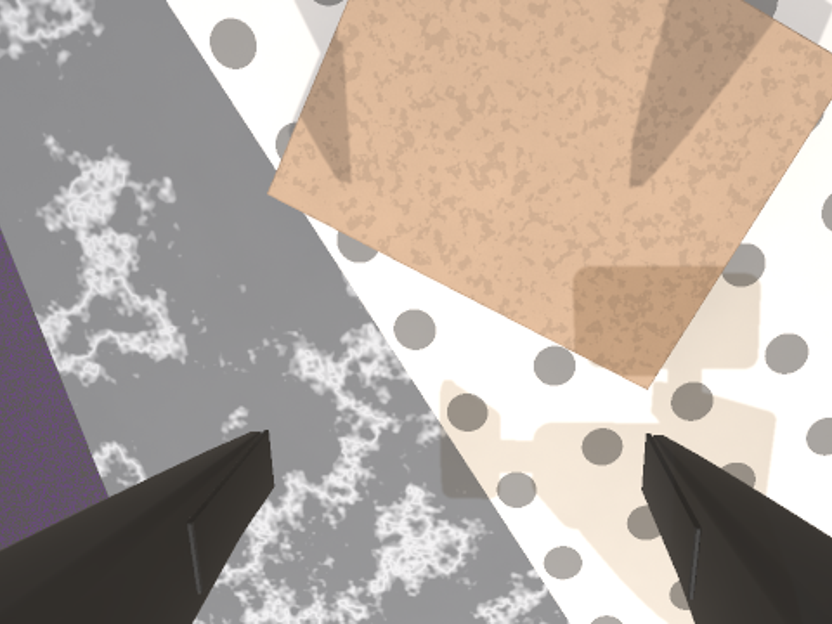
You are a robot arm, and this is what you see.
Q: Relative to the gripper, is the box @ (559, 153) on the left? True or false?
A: false
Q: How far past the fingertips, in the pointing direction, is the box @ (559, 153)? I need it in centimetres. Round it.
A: 10 centimetres
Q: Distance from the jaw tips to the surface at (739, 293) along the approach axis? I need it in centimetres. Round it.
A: 14 centimetres
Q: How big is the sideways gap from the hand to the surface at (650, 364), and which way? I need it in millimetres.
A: right: 74 millimetres
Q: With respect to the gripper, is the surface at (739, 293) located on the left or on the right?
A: right
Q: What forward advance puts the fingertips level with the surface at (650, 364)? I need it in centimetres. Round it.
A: 10 centimetres
